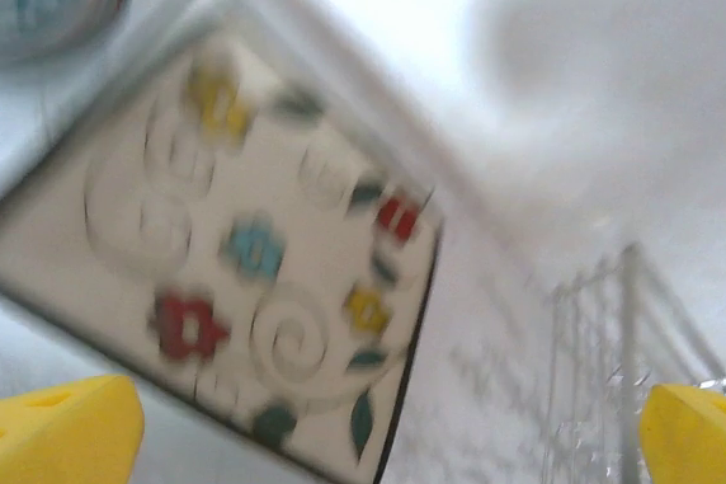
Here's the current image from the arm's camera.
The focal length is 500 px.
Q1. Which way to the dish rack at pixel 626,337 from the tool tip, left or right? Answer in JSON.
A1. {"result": "right"}

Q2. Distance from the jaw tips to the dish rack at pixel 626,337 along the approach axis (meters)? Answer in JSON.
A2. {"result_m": 0.266}

